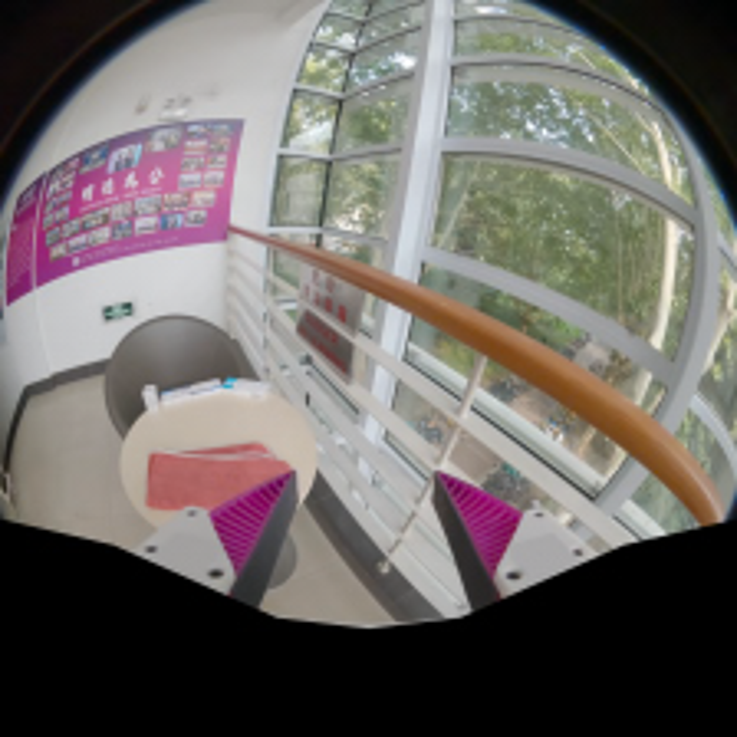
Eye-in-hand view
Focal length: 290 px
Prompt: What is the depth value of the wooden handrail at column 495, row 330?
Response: 427 mm

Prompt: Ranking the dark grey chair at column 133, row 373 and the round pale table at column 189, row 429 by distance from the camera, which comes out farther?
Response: the dark grey chair

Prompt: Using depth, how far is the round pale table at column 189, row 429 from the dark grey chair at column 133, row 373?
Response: 773 mm

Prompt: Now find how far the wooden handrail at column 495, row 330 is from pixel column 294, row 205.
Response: 2712 mm

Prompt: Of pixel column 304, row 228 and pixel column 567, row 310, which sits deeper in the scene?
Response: pixel column 304, row 228

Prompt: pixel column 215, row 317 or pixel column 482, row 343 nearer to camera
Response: pixel column 482, row 343

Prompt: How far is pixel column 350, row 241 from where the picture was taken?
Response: 2453 mm

